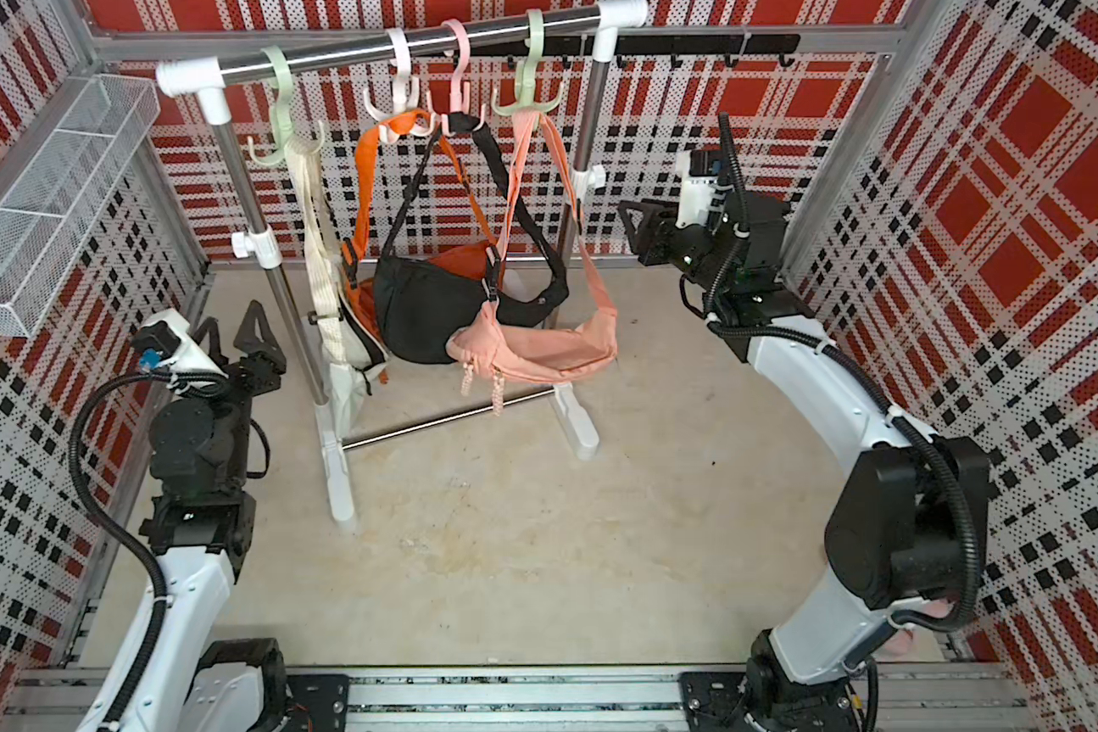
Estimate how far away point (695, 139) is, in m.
1.08
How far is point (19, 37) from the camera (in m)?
0.79
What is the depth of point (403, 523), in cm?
90.2
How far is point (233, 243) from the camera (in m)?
0.70
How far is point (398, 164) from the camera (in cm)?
111.9
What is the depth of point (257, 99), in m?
1.00
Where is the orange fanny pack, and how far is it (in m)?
(362, 287), 0.834 m
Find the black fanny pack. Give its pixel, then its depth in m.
(420, 309), 0.834 m
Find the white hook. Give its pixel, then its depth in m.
(405, 92), 0.646 m
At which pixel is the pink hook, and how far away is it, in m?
(460, 101), 0.650 m
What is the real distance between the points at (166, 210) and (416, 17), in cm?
57.4
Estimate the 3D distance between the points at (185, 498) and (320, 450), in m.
0.35
